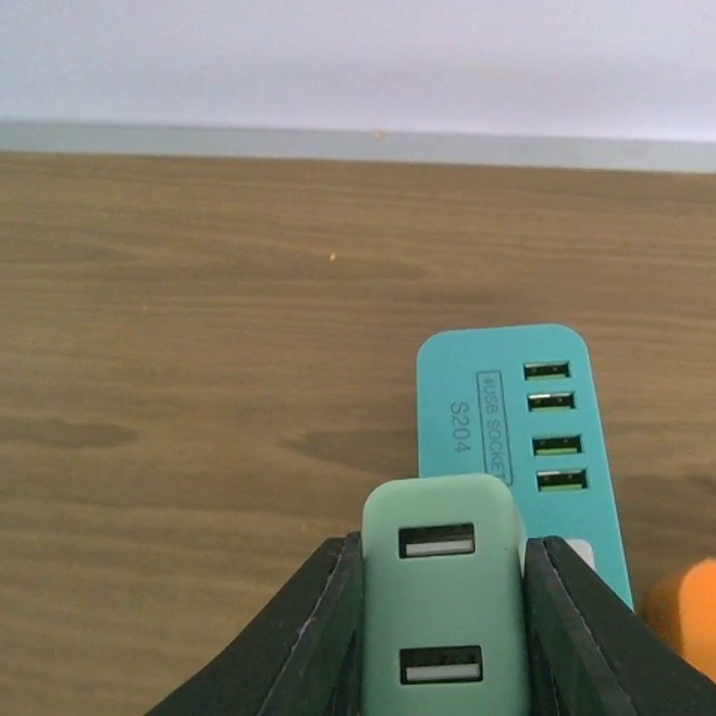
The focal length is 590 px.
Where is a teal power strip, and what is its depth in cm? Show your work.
Position in the image: (444, 541)
Edges: (365, 595), (522, 595)
Apparent size = 522 - 365 = 157 px
Actual size ~ 2.4 cm
Depth = focal length * actual size / apparent size = 590 * 2.4 / 157 = 9.0 cm
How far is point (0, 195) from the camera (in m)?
0.25
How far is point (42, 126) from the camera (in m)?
0.28
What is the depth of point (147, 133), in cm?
27.3
